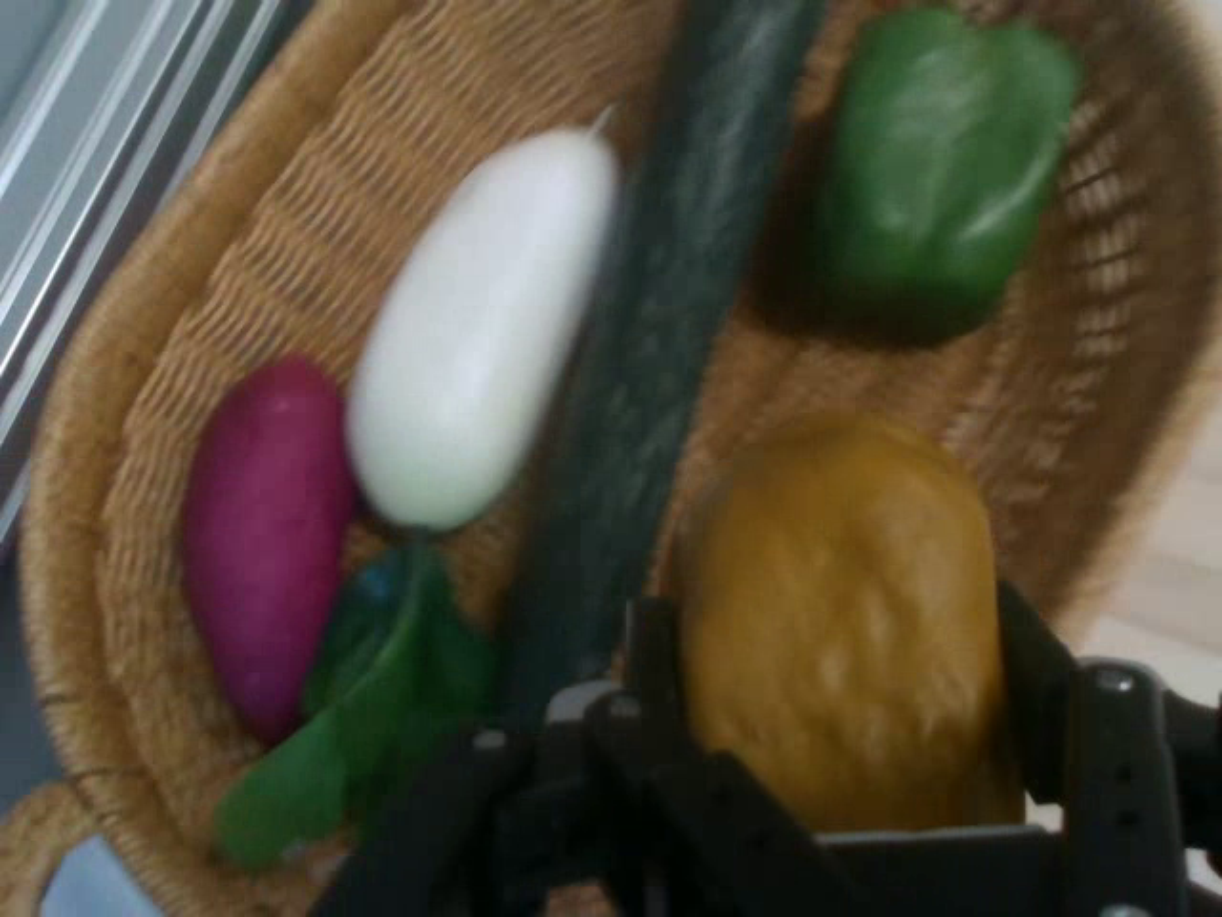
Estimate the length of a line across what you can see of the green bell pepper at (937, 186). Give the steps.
Real size ~ 6.2 cm
Edges: (825, 140), (1037, 228)
Apparent size = sqrt((1037 - 825)**2 + (228 - 140)**2) = 230 px
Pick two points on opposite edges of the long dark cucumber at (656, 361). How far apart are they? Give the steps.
Real size ~ 3.6 cm
Edges: (585, 338), (701, 376)
Apparent size = sqrt((701 - 585)**2 + (376 - 338)**2) = 122 px
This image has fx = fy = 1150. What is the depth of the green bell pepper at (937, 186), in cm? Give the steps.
Depth = focal length * real size / apparent size = 1150 * 6.2 / 230 = 31.0 cm
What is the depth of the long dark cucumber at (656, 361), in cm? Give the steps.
Depth = focal length * real size / apparent size = 1150 * 3.6 / 122 = 33.9 cm
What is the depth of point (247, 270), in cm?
37.3
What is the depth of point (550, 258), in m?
0.34
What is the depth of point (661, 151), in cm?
33.4
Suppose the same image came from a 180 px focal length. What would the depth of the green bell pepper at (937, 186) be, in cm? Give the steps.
Depth = focal length * real size / apparent size = 180 * 6.2 / 230 = 4.9 cm
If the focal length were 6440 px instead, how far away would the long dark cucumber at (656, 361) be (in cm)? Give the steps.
Depth = focal length * real size / apparent size = 6440 * 3.6 / 122 = 190.0 cm
